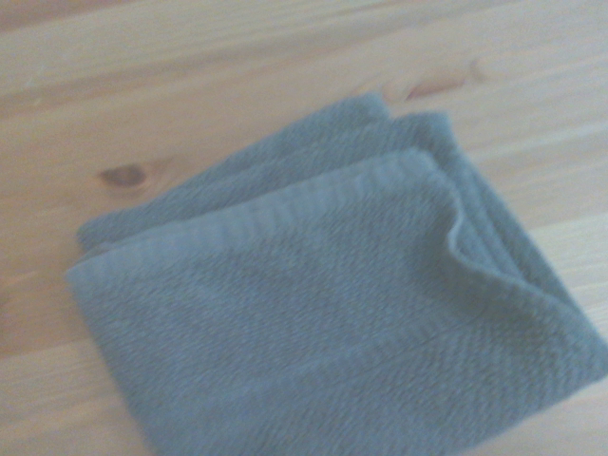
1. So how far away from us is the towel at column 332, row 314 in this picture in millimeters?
Depth: 292 mm.
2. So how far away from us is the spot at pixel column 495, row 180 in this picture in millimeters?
Depth: 316 mm.
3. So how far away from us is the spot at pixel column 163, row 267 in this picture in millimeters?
Depth: 296 mm.
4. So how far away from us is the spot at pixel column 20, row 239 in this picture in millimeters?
Depth: 315 mm.
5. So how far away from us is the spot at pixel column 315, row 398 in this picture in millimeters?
Depth: 280 mm.
